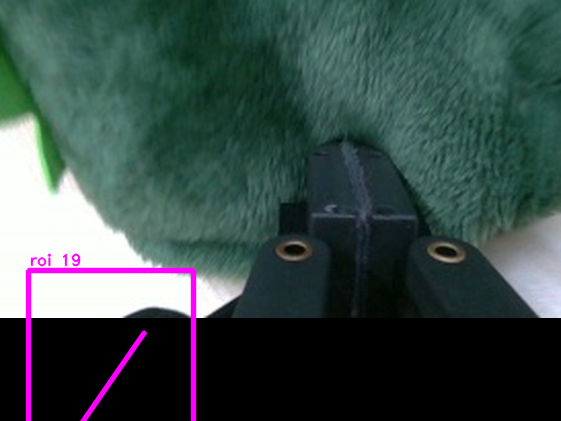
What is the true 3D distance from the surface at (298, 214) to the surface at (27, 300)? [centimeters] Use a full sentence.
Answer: The estimated distance from the surface at (27, 300) to the surface at (298, 214) is 9.4 cm.
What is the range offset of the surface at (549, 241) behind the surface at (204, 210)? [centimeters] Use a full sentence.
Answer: From the camera, the surface at (549, 241) is more distant than the surface at (204, 210) by 2.1 cm.
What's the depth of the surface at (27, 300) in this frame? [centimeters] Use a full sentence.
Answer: In camera coordinates, the surface at (27, 300) has a depth of 13.3 cm.
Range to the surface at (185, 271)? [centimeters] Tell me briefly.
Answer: The surface at (185, 271) sits 10.3 cm from the camera.
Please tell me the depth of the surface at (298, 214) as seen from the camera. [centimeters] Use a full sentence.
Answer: From the lens, the surface at (298, 214) is about 8.8 cm away.
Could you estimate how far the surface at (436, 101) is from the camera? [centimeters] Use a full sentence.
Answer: From where the picture was taken, the surface at (436, 101) is about 8.5 cm away.
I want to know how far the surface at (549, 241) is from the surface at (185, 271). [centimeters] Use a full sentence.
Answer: The vector from the surface at (549, 241) to the surface at (185, 271) has a length of 9.4 cm.
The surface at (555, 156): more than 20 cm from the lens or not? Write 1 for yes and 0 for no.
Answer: 0
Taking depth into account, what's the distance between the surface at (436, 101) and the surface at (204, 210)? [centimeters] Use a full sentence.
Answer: The Euclidean distance from the surface at (436, 101) to the surface at (204, 210) measures 5.2 cm.
